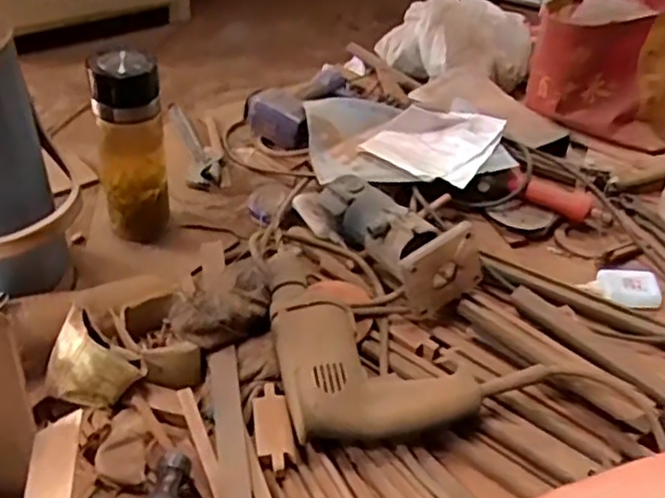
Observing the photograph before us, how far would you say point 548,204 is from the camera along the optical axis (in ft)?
3.089

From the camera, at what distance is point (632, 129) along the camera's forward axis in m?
1.077

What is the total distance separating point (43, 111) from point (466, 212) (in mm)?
1710

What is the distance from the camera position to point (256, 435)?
616mm

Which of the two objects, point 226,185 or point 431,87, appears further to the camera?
point 431,87

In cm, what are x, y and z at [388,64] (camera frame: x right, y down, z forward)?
(9.9, -32.6, 119.3)

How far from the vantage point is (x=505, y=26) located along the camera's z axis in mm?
1140

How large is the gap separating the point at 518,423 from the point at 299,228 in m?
0.362

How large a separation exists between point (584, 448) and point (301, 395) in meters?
0.269

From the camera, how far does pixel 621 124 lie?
1.124 metres

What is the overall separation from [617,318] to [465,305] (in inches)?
7.93

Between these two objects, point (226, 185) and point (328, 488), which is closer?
point (328, 488)

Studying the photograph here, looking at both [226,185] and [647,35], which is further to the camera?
[647,35]

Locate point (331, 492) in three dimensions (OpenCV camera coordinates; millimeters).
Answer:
(-1, 215, 596)

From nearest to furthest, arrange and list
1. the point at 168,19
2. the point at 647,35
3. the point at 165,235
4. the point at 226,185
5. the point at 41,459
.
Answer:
the point at 41,459, the point at 165,235, the point at 226,185, the point at 647,35, the point at 168,19

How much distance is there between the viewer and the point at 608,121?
3.652 feet

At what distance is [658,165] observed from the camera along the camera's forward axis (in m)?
1.065

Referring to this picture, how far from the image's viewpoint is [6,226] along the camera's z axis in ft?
2.119

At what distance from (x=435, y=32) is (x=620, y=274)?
1.660ft

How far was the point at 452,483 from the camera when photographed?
59.5 centimetres

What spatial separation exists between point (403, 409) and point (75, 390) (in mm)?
295

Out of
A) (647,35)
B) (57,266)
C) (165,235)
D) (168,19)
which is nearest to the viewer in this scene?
(57,266)

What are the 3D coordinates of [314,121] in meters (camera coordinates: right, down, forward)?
(-0.026, -0.182, 0.958)
